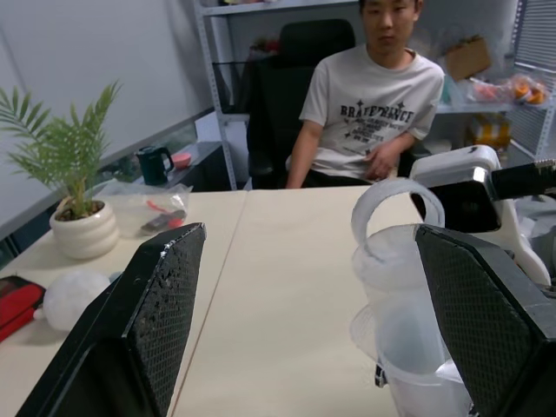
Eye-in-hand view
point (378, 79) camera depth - 112 centimetres
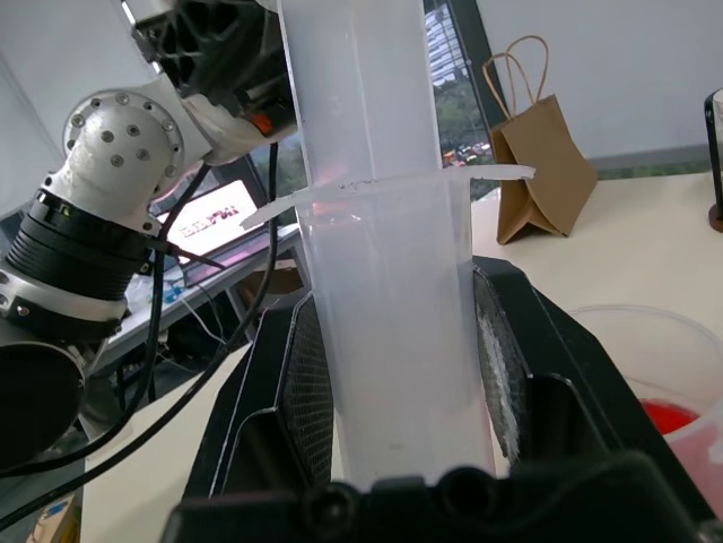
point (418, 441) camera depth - 9 centimetres
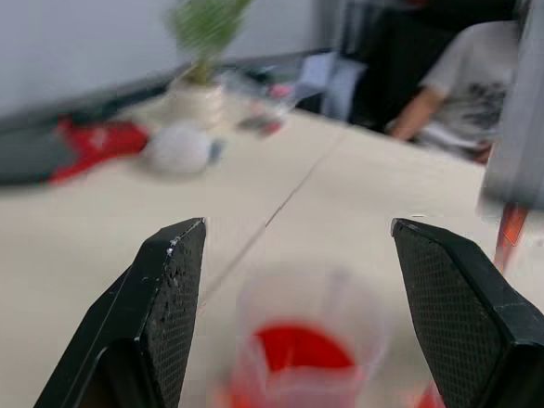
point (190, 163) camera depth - 49 centimetres
